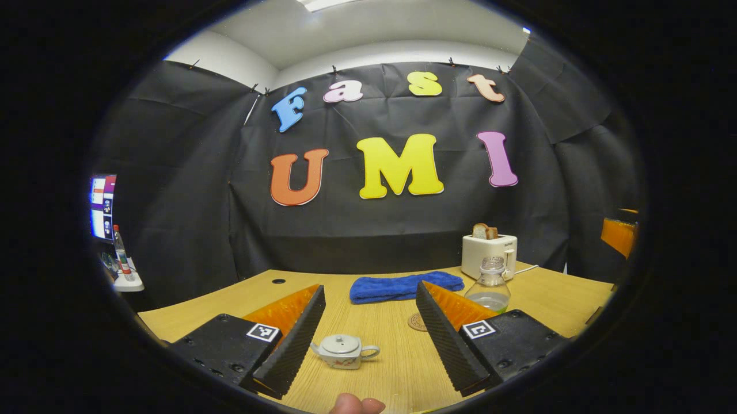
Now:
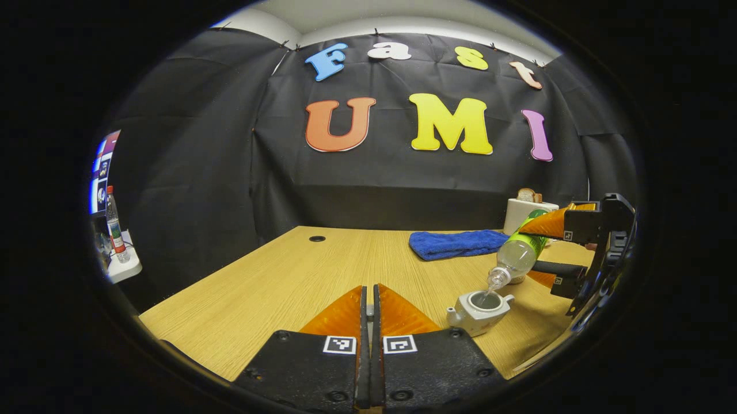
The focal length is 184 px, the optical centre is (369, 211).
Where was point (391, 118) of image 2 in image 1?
[341, 168]
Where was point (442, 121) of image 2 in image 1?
[388, 165]
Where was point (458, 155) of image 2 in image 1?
[407, 199]
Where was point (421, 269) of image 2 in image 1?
[346, 311]
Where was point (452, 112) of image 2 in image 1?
[399, 154]
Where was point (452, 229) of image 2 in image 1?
[406, 270]
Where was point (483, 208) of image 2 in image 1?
[438, 248]
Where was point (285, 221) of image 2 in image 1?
[260, 265]
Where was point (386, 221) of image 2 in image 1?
[341, 266]
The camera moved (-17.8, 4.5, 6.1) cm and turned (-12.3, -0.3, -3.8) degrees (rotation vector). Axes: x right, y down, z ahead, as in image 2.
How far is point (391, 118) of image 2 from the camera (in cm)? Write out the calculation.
Same point in image 1: (341, 168)
Lens distortion: too large to triangulate
Estimated depth ≈ 61.4 cm
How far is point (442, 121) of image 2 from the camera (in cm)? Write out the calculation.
Same point in image 1: (388, 165)
Lens distortion: too large to triangulate
Estimated depth ≈ 57.8 cm
